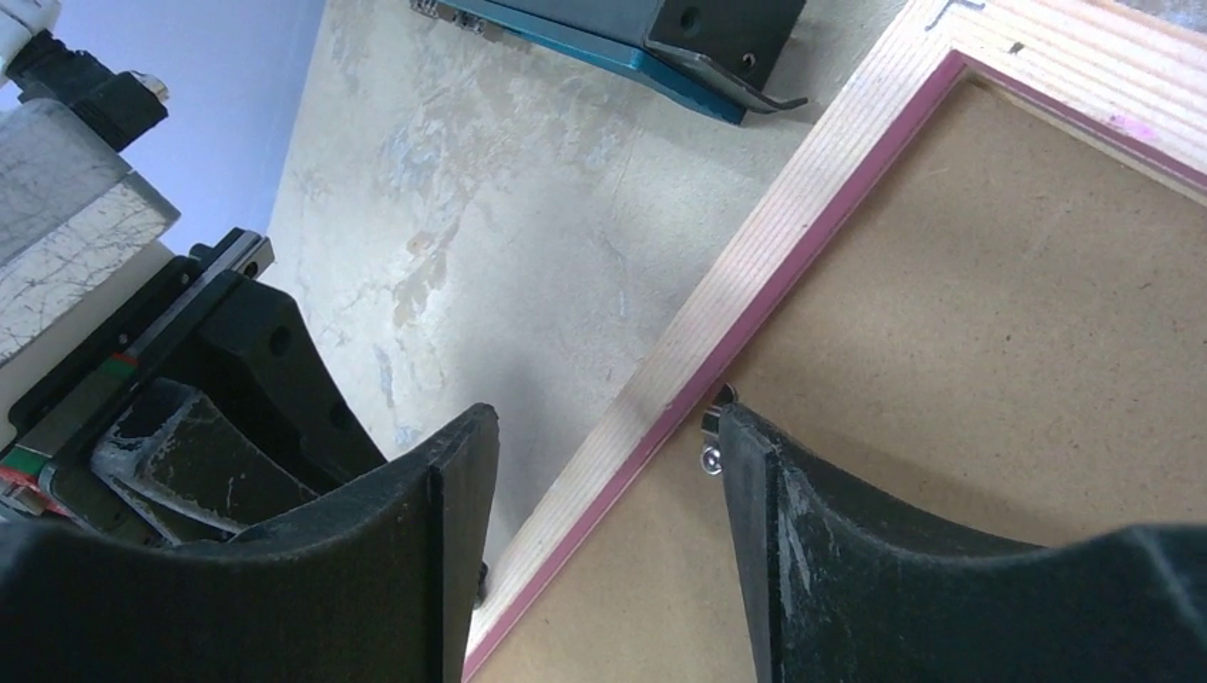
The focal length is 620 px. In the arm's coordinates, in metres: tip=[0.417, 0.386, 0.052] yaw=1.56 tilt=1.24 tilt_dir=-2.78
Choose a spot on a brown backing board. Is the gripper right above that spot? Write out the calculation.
Brown backing board: pixel (974, 356)
Spot straight below the gripper: (667, 419)
Gap right in the picture ≈ 0.070 m
Gap up in the picture ≈ 0.009 m
Picture right, in the arm's axes = (cos(yaw), sin(yaw)) = (cos(1.56), sin(1.56)) = (0.011, 1.000)
Picture up, in the arm's axes = (-sin(yaw), cos(yaw)) = (-1.000, 0.011)
Move = gap right · picture right + gap up · picture up = 0.070 · (0.011, 1.000) + 0.009 · (-1.000, 0.011) = (-0.008, 0.070) m
Target = tip + move = (0.417, 0.386) + (-0.008, 0.070) = (0.409, 0.456) m
Distance to move = √((-0.008)² + 0.070²) = 0.070 m
Lined up (within 0.02 m)? 0.070 ≥ 0.02, so no
